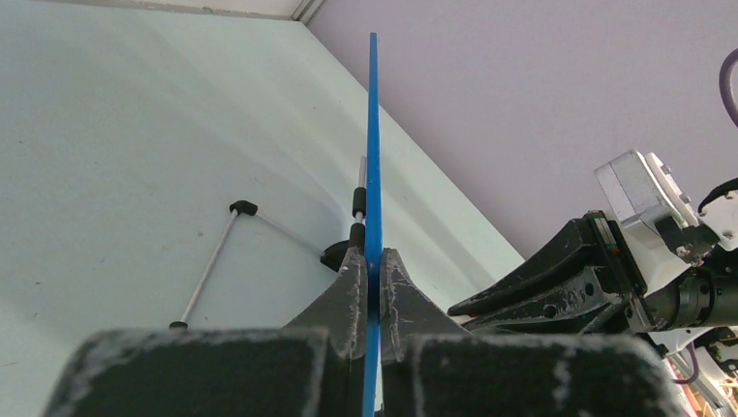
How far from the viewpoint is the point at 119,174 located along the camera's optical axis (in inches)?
12.46

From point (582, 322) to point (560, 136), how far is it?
628 mm

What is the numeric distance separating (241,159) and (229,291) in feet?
0.527

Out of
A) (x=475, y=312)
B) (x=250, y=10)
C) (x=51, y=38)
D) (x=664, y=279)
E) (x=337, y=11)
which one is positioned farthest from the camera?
(x=337, y=11)

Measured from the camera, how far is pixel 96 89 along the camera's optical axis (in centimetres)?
35.3

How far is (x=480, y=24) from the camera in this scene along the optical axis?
76.5 centimetres

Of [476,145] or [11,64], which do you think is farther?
[476,145]

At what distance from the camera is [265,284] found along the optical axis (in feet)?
1.141

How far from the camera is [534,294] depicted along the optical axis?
0.935 ft

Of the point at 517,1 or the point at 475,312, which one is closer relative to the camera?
the point at 475,312

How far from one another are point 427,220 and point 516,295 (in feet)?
1.218

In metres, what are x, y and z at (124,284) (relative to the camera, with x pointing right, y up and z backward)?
(-0.155, -0.049, -0.268)

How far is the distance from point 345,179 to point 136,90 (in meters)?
0.258

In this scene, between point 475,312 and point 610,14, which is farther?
point 610,14

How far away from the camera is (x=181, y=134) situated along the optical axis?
1.278 ft

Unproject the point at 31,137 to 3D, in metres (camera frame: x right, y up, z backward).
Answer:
(-0.230, 0.048, -0.287)

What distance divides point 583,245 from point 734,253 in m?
0.083

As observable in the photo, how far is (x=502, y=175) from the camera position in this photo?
33.76 inches

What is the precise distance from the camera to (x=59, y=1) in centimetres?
38.8

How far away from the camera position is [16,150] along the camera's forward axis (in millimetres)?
275

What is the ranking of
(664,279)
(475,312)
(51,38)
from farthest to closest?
(51,38) → (475,312) → (664,279)

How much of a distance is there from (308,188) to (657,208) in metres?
0.354

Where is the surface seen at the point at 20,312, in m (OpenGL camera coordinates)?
(-0.182, -0.055, -0.222)
